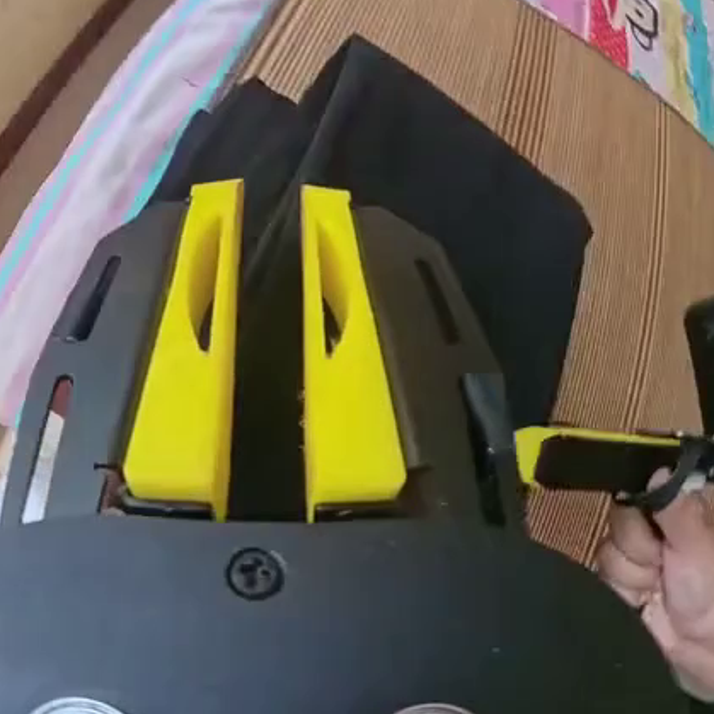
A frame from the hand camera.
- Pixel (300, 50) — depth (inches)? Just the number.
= 16.8
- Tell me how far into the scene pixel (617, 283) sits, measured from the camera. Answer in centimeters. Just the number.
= 61.7
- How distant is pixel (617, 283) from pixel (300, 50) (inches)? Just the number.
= 20.2
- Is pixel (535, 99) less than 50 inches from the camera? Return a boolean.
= True
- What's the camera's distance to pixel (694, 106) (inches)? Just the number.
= 28.2
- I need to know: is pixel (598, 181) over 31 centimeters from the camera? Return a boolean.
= True
